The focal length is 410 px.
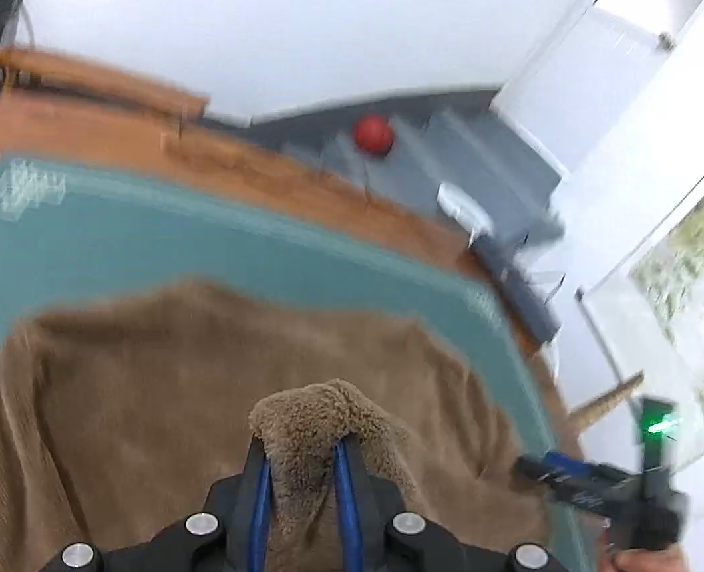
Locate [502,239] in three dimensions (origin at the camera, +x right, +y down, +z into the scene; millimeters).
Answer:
(602, -195, 1560)

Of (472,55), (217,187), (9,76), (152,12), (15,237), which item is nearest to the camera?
(15,237)

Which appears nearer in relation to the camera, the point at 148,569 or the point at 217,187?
the point at 148,569

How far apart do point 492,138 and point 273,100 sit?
1.106m

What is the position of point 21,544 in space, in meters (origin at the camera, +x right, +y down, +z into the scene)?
(-0.177, 0.135, 0.133)

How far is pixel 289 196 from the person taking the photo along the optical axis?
0.572 meters

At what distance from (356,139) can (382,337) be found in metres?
1.721

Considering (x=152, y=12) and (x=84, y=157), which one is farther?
(x=152, y=12)

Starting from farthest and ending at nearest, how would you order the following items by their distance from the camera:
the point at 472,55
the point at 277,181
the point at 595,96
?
1. the point at 472,55
2. the point at 595,96
3. the point at 277,181

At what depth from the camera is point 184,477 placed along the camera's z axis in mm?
228

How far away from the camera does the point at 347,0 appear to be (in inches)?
56.90

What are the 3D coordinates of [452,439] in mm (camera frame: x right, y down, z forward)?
(98, 141, 359)

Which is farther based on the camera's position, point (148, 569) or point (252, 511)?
point (252, 511)

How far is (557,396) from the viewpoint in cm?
63.1

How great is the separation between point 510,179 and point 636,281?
696 mm

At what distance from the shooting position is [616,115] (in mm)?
1416

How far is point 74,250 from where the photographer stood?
1.029ft

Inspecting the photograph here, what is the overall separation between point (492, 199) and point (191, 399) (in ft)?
5.277

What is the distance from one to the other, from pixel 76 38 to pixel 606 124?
2.246 metres

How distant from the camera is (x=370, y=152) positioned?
6.285 ft

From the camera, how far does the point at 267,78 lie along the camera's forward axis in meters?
1.651

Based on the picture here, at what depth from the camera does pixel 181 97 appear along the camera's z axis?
1.337m

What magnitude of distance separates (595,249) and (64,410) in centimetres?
168.3
